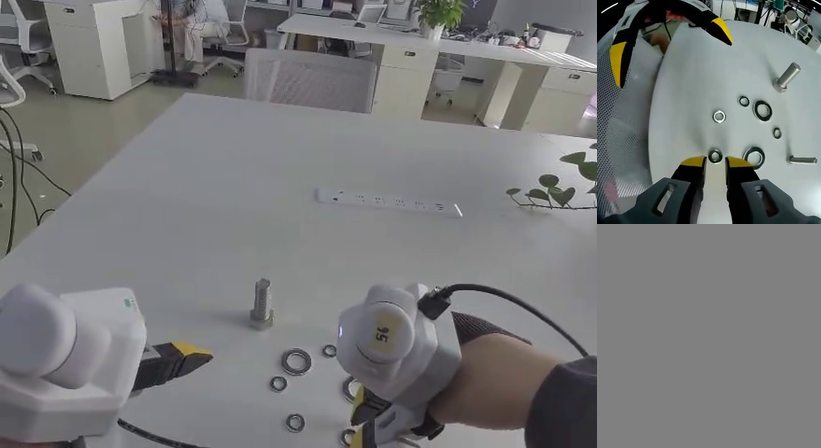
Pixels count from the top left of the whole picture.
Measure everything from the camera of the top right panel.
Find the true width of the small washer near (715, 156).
1.9cm

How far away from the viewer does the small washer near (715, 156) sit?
12.7cm

